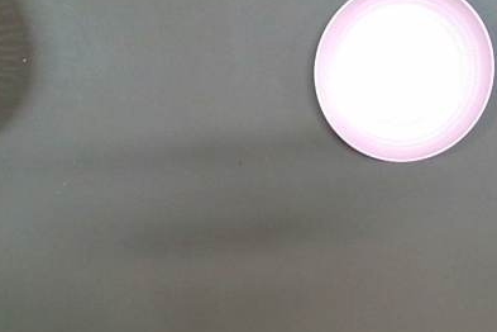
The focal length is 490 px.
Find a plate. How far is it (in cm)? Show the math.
Location: (405, 53)
Endpoints: (338, 135), (468, 5)
Apparent size = √((468 - 338)² + (135 - 5)²) = 184 px
True size ≈ 19.9 cm
Depth = focal length · true size / apparent size = 490 · 19.9 / 184 = 53.0 cm
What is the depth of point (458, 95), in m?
0.553
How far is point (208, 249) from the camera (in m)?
0.633
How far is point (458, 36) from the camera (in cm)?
53.8
